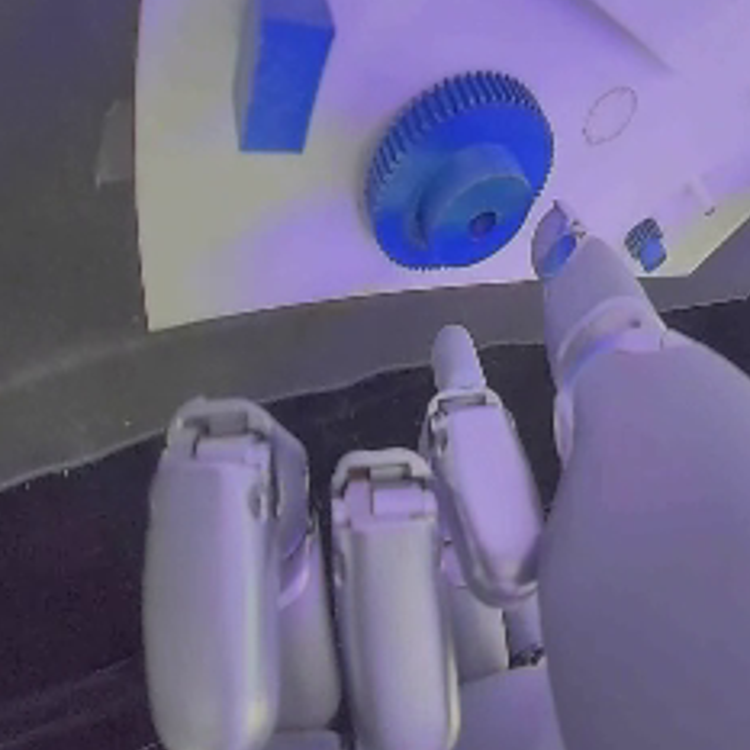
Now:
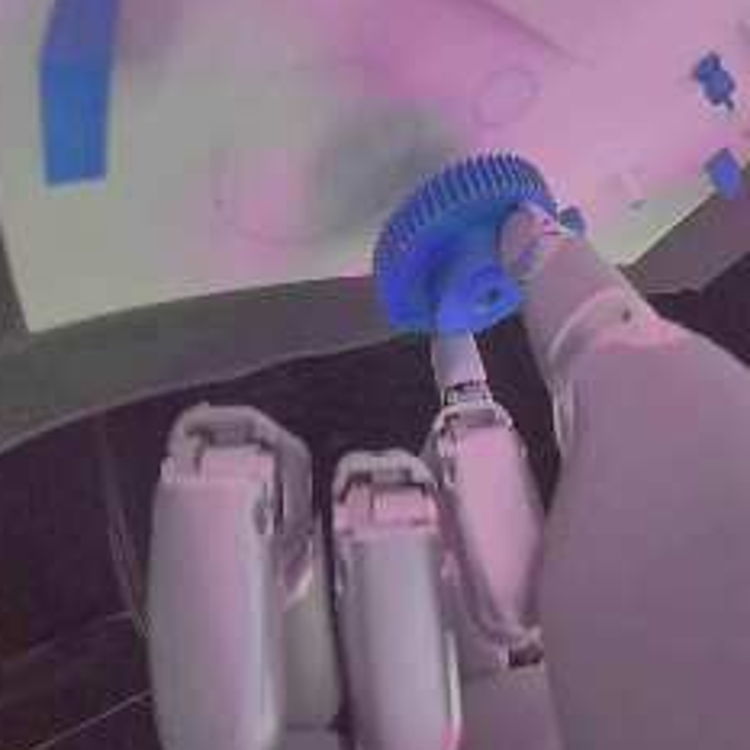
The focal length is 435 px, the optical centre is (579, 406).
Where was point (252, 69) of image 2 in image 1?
[407, 75]
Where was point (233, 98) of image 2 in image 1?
[385, 101]
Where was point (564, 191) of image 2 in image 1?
[645, 202]
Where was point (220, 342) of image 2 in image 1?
[327, 352]
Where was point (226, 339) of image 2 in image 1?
[334, 349]
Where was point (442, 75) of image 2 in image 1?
[563, 92]
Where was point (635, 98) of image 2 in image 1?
[713, 112]
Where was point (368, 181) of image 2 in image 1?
hidden
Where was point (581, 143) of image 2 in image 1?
[665, 156]
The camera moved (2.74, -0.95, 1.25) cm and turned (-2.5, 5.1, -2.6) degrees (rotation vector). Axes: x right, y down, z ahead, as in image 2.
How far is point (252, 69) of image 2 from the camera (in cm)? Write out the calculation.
Match in image 1: (407, 75)
Lens distortion: too large to triangulate
Depth by eye ≈ 7.0 cm
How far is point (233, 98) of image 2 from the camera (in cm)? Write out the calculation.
Match in image 1: (385, 101)
Lens distortion: too large to triangulate
Depth by eye ≈ 7.2 cm
